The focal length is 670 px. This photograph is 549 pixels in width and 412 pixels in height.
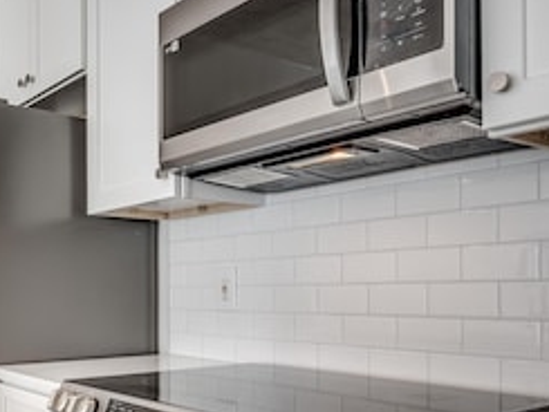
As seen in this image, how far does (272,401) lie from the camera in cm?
131

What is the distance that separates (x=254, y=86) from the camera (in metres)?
1.55

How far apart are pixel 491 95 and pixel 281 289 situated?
2.91 ft

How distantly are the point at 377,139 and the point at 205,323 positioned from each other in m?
0.96

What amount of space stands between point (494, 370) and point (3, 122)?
4.76ft

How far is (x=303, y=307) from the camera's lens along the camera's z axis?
190cm

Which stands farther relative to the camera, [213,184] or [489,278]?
[213,184]

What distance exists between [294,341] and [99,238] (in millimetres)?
714

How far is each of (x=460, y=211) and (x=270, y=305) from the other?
61cm

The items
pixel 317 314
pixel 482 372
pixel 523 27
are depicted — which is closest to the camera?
pixel 523 27

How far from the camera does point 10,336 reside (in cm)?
185

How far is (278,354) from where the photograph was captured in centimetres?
194

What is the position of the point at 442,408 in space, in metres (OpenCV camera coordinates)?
(0.30, 0.37, 1.29)

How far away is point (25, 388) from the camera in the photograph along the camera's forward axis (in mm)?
1659

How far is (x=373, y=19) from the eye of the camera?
4.42 feet

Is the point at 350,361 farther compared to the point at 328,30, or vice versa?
the point at 350,361

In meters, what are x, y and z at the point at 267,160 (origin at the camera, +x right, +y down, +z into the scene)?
(-0.03, -0.10, 1.66)

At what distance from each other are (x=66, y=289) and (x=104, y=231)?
0.24m

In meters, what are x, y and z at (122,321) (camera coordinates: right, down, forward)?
(-0.51, 0.38, 2.16)

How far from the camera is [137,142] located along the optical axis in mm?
1908

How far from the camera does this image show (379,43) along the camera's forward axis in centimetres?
133

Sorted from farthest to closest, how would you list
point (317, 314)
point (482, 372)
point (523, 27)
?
point (317, 314) → point (482, 372) → point (523, 27)
